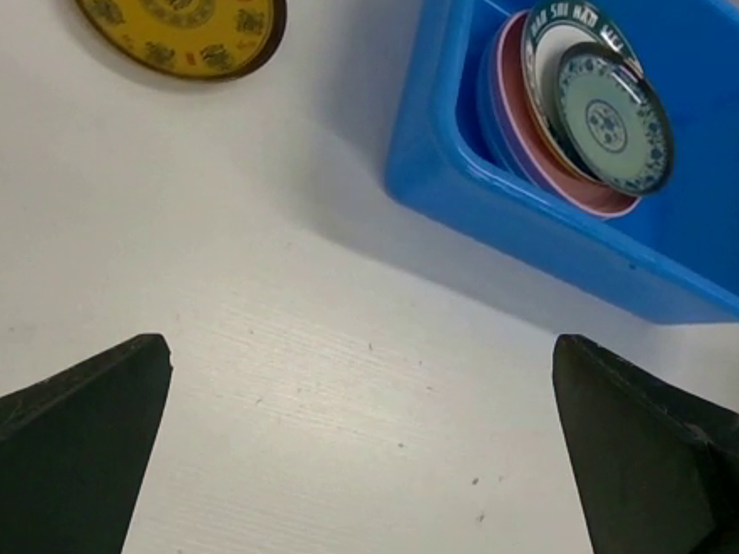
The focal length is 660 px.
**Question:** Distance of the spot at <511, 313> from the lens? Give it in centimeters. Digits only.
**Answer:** 54.5

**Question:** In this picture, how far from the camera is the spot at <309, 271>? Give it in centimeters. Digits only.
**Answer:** 46.5

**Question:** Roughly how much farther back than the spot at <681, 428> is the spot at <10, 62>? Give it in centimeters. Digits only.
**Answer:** 31.3

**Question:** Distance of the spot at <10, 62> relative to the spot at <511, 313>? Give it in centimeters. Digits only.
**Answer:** 39.8

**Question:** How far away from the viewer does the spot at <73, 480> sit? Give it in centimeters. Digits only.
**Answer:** 10.4

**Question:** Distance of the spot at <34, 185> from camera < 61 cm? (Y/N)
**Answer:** Y

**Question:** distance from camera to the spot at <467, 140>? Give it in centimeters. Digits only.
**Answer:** 55.2

